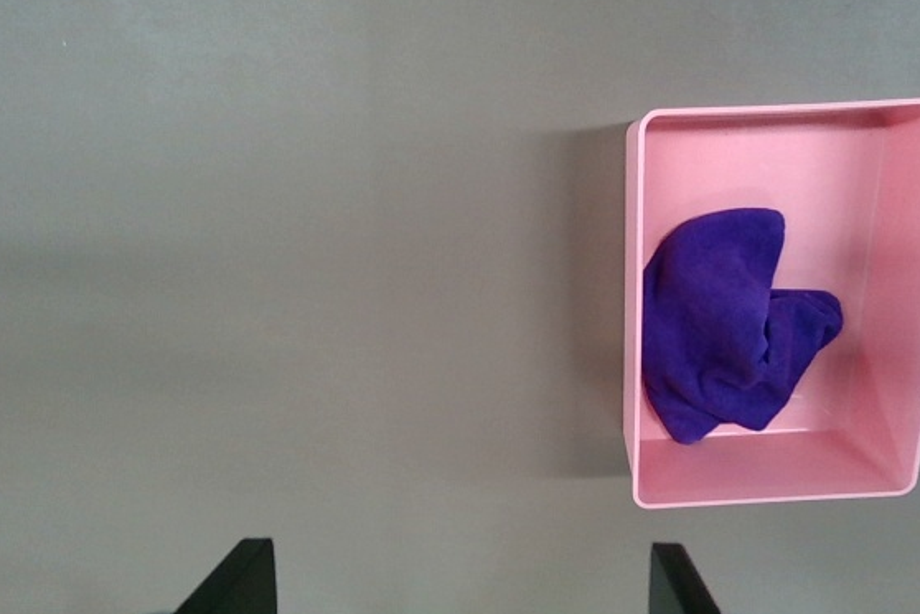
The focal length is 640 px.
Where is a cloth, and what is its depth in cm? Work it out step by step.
Position in the image: (722, 332)
Edge pixels: (667, 236), (780, 409)
Size in the image = sqrt((780 - 667)^2 + (409 - 236)^2) = 207 px
Actual size: about 19.1 cm
Depth = focal length * actual size / size in the image = 640 * 19.1 / 207 = 59.1 cm
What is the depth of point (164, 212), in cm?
55.4
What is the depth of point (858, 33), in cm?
51.7
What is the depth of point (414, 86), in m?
0.524
